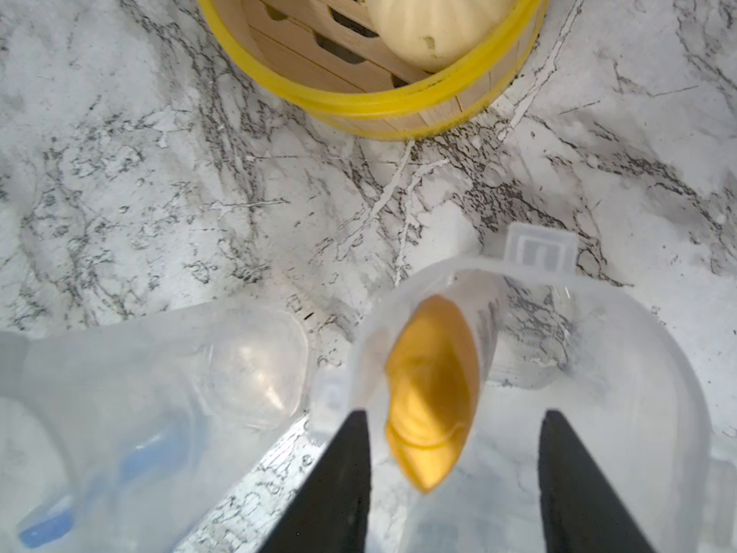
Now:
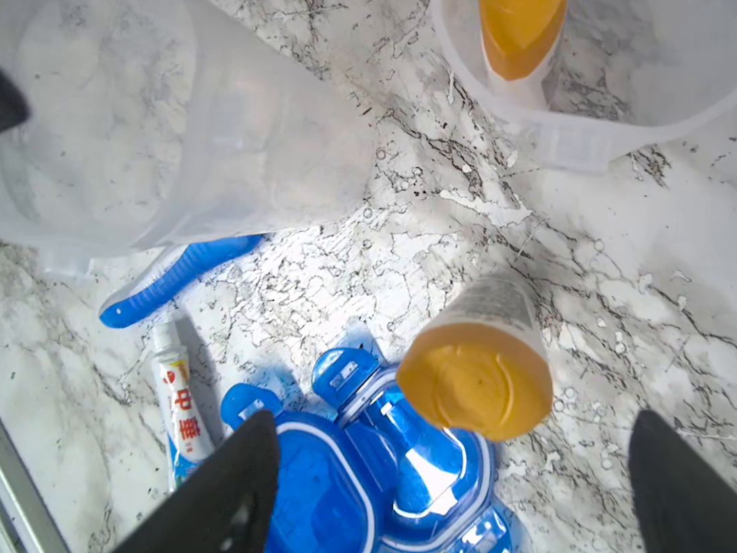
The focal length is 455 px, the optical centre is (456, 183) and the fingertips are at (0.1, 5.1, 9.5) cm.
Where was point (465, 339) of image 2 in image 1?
out of view
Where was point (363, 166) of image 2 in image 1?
[304, 375]
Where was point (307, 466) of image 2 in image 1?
out of view
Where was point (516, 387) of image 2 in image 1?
out of view
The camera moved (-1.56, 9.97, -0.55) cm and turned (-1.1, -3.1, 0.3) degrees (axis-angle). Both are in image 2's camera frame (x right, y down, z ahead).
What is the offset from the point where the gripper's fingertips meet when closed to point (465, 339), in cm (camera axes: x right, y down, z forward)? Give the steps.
Same point in image 1: out of view, so can't triangulate
Estimated depth ≈ 12.0 cm
Right of the camera ≈ 0.2 cm
Down from the camera ≈ 3.9 cm
From the fingertips = (right, down, depth) - fingertips = (0.2, 3.9, 12.0) - (0.1, 5.1, 9.5) = (0.1, -1.2, 2.5) cm
Between the fingers? no
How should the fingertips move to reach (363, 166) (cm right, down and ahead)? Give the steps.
Same point in image 1: (304, 375)
Lens distortion: small
Without the rotation = (304, 375) rotated by (1.1, 3.1, -0.3) degrees = (333, 362)
Shift in y = 362 - 166 = 196 px
Pixels from centre = 362 - 183 = 179 px
Depth = (focal length * move down - pixels from centre * move ahead) / shift = (455 * 9.97 - 179 * (-0.55)) / 196 = (4536.35 - (-98.45)) / 196 = 4634.8 / 196 = 23.6 cm
Right of the camera = (x - centre x) * depth / focal length = (363 - 456) * 23.6 / 455 = -4.8 cm
Down from the camera = (y - centre y) * depth / focal length = (166 - 183) * 23.6 / 455 = -0.9 cm
From the fingertips = (right, down, depth) - fingertips = (-4.8, -0.9, 23.6) - (0.1, 5.1, 9.5) = (-4.9, -6.0, 14.1) cm
Between the fingers? no
